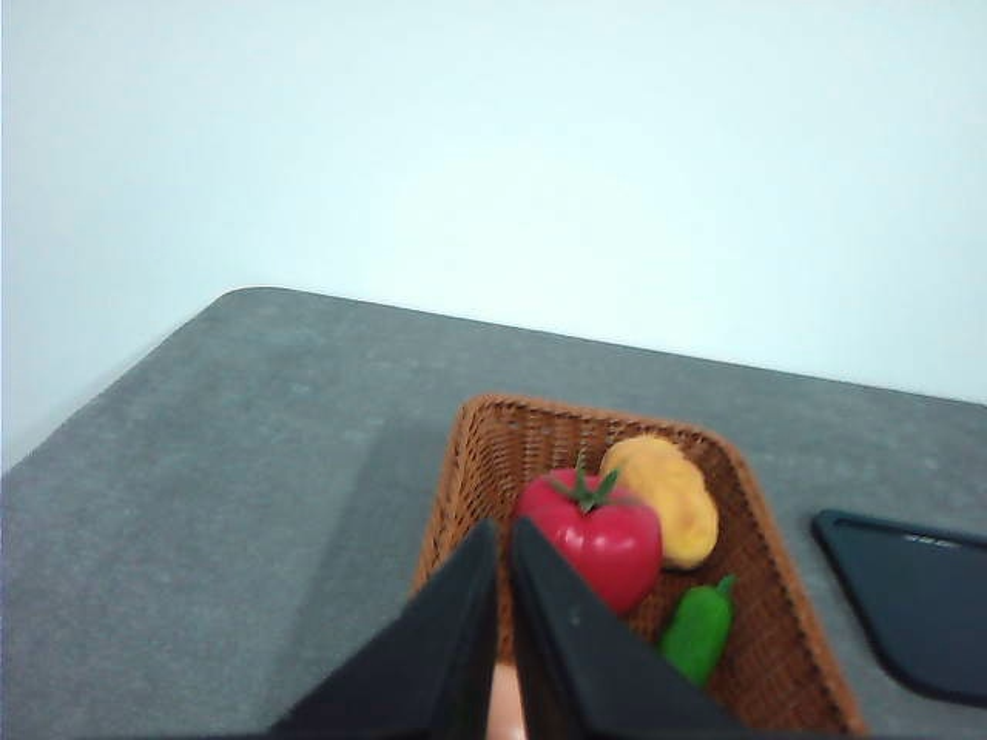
### fingertips to the green vegetable, full move in tool frame pls
Right 3.8 inches; down 6.9 inches; forward 7.2 inches

### So is the orange-yellow fruit left of the fingers, or right of them?
Right

### Is the orange-yellow fruit beyond where the jaws end up after a 8 inches advance along their pointing direction? True or false?
True

